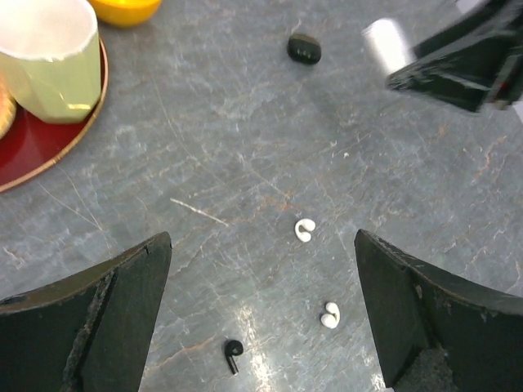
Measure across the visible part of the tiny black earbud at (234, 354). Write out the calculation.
Physical span ≈ 3.2 cm
Edges: (234, 340), (234, 374)
Apparent span = 374 - 340 = 34 px
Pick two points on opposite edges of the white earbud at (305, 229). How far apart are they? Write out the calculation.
Physical span ≈ 2.8 cm
Edges: (305, 219), (305, 242)
Apparent span = 242 - 219 = 23 px
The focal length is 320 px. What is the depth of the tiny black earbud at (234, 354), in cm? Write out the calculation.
Distance from the camera = focal length * physical span / apparent span = 320 * 3.2 / 34 = 30.1 cm
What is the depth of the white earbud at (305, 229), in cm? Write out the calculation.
Distance from the camera = focal length * physical span / apparent span = 320 * 2.8 / 23 = 39.0 cm
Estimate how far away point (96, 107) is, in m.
0.325
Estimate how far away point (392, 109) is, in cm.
53.7
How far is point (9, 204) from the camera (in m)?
0.292
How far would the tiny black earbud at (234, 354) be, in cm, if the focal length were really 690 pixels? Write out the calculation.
Distance from the camera = focal length * physical span / apparent span = 690 * 3.2 / 34 = 64.9 cm
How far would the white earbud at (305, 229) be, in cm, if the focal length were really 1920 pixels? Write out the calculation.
Distance from the camera = focal length * physical span / apparent span = 1920 * 2.8 / 23 = 233.7 cm
